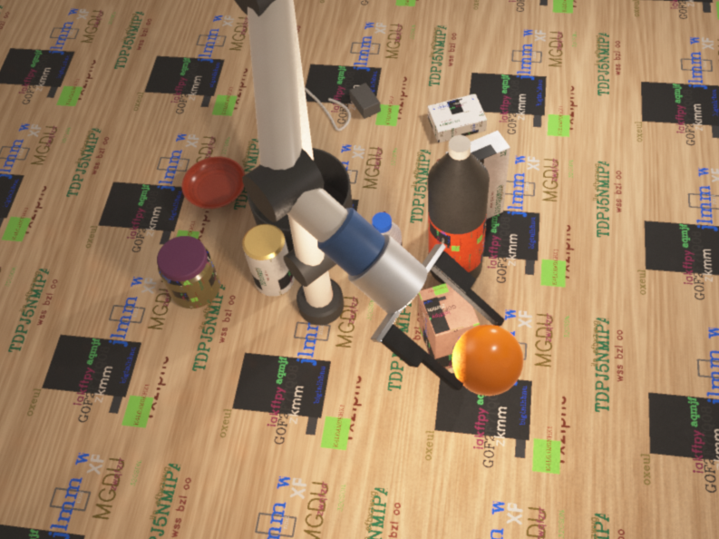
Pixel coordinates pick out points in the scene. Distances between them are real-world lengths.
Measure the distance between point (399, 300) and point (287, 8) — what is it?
31.3 centimetres

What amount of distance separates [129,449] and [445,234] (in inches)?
22.62

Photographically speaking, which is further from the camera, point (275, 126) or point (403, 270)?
point (403, 270)

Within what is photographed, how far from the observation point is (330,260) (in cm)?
132.3

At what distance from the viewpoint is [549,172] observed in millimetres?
1564

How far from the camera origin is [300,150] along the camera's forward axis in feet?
2.94

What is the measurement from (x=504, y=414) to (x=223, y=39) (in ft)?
3.10

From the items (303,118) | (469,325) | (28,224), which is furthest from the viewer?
(28,224)

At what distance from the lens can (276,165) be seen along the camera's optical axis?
887 millimetres

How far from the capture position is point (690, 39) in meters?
1.70

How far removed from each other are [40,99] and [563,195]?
3.310 ft

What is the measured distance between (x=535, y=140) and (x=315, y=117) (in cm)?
40.3

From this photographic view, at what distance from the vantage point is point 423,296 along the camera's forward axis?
4.310ft

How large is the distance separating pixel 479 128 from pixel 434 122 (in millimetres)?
81

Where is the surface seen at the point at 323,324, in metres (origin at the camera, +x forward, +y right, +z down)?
(1.435, -0.058, 0.087)

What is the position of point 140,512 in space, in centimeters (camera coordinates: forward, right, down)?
(130.4, -31.8, 35.2)

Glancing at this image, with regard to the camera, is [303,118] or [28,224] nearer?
[303,118]

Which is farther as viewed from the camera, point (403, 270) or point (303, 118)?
point (303, 118)

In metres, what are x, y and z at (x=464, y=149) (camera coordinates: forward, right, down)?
(1.212, 0.142, -0.162)

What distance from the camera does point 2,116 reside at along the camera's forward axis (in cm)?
172.7

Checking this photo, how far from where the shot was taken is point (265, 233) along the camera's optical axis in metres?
1.39

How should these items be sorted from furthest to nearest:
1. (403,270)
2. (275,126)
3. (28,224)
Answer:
(28,224), (403,270), (275,126)

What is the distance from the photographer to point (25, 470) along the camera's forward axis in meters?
1.35
